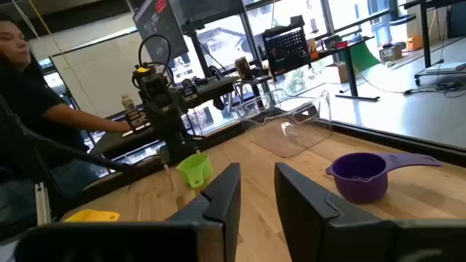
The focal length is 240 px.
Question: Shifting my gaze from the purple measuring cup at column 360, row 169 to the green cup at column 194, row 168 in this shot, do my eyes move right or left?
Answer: Left

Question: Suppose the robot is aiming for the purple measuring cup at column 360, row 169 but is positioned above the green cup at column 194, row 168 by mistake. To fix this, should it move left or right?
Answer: Right

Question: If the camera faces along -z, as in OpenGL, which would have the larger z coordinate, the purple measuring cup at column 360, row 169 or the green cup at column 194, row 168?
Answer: The purple measuring cup

